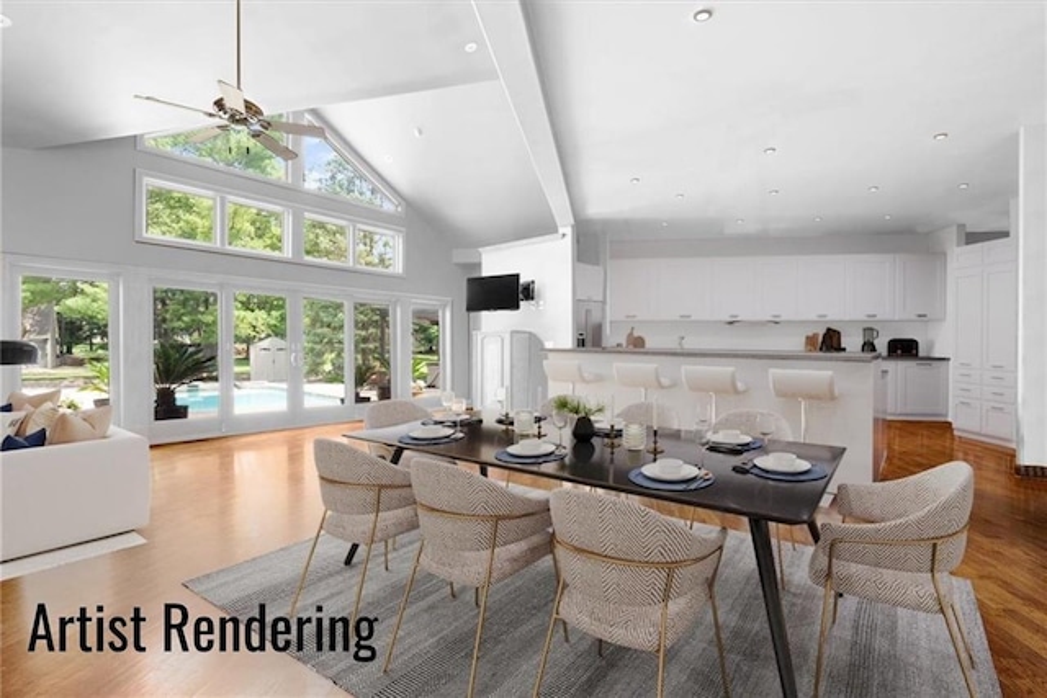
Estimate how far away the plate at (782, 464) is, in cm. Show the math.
Opposite edges: (753, 460), (812, 465)
Real span ≈ 23.0 cm
Apparent span = √((812 − 753)² + (465 − 460)²) = 59 px
Focal length ≈ 520 px
Depth = focal length × real span / apparent span = 520 × 23.0 / 59 = 202.7 cm
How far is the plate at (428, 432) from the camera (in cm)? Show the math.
Opposite edges: (408, 431), (455, 431)
Real span ≈ 23.9 cm
Apparent span = 455 − 408 = 47 px
Depth = focal length × real span / apparent span = 520 × 23.9 / 47 = 264.4 cm
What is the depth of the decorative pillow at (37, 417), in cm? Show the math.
Opposite edges: (47, 402), (26, 435)
Real span ≈ 24.6 cm
Apparent span = √((47 − 26)² + (435 − 402)²) = 39 px
Depth = focal length × real span / apparent span = 520 × 24.6 / 39 = 328.0 cm
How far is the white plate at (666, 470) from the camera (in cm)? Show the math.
Opposite edges: (640, 469), (701, 472)
Real span ≈ 22.2 cm
Apparent span = √((701 − 640)² + (472 − 469)²) = 61 px
Depth = focal length × real span / apparent span = 520 × 22.2 / 61 = 189.2 cm
